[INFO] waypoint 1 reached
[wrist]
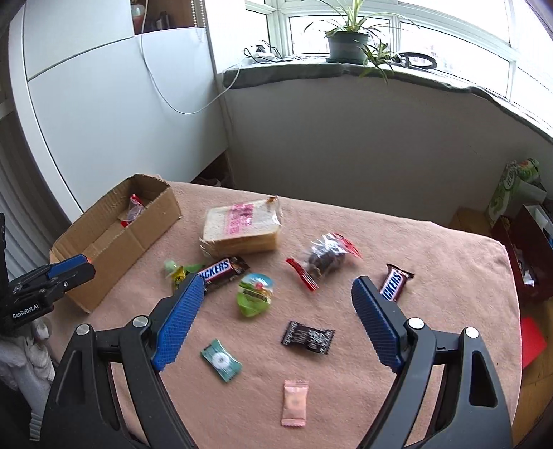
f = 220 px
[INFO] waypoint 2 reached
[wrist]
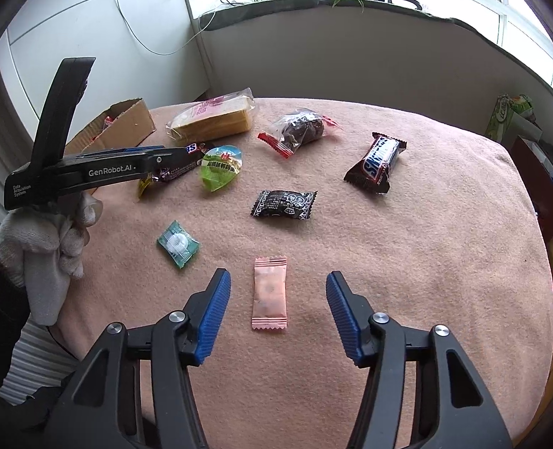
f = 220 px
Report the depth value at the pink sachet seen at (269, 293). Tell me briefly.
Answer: 136 millimeters.
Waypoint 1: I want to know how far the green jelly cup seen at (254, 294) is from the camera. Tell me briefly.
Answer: Around 235 millimeters.
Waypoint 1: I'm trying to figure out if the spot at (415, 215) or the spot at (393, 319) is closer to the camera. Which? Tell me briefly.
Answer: It's the spot at (393, 319).
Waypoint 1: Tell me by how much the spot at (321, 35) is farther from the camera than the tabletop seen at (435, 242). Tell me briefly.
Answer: 706 millimeters more distance.
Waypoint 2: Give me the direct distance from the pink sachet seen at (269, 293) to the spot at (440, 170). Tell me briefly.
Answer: That's roughly 211 millimeters.
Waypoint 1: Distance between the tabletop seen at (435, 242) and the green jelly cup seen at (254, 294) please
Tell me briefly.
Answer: ~266 millimeters
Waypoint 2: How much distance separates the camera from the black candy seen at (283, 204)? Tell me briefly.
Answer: 171 millimeters, roughly.
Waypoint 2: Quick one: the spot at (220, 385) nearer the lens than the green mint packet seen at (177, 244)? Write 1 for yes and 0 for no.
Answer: 1
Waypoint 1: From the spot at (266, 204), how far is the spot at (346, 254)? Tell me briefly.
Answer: Somewhere around 131 millimeters.
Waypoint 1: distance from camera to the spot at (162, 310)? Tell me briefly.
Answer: 79 millimeters.
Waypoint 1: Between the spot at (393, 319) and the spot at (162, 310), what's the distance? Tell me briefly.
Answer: Somewhere around 94 millimeters.
